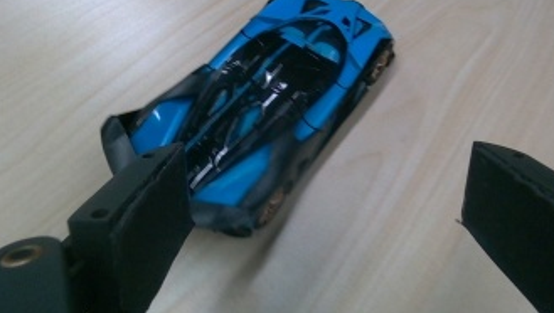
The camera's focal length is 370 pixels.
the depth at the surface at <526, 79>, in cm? around 18.9cm
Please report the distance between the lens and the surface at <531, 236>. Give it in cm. around 7.2cm
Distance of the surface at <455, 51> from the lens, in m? around 0.201m
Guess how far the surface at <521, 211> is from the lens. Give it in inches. around 2.9in
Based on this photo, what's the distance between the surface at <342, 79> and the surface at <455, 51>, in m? around 0.085m
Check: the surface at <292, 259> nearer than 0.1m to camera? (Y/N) N
